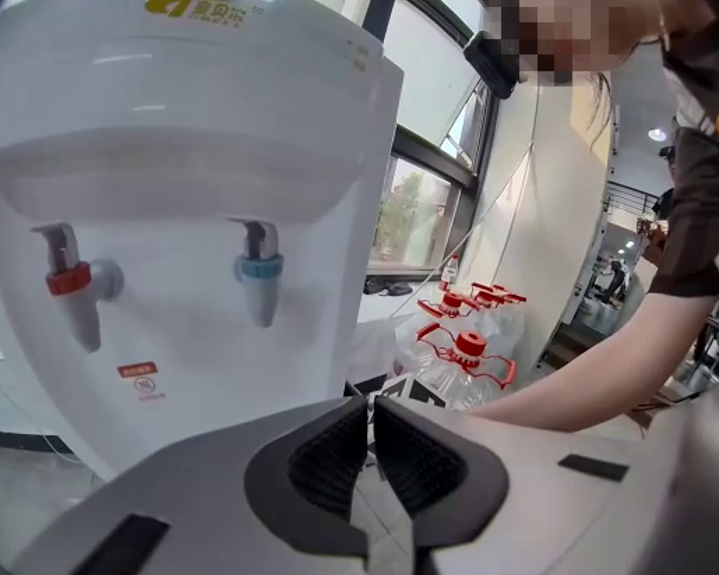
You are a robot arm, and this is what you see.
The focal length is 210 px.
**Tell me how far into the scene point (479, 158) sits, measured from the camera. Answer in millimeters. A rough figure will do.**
approx. 1074 mm

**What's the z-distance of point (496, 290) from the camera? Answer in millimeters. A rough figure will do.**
approx. 980 mm

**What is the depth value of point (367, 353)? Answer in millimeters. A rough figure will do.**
approx. 748 mm

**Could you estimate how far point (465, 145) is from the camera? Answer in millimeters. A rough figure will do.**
approx. 1094 mm

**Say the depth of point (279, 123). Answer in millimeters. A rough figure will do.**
approx. 99 mm

